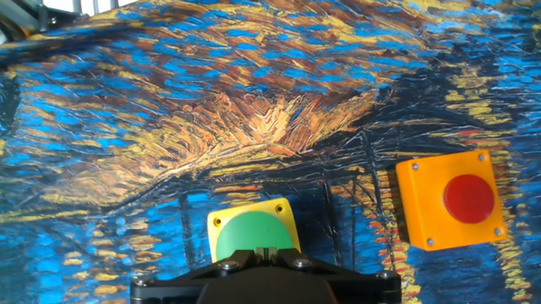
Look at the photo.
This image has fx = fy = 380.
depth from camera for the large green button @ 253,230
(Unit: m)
Roughly 0.296 m from the viewpoint.
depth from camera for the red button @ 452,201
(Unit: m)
Roughly 0.303 m from the viewpoint.
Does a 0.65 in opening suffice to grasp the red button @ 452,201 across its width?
No
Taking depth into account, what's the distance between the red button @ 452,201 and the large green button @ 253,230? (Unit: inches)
Estimated: 6.2 in.
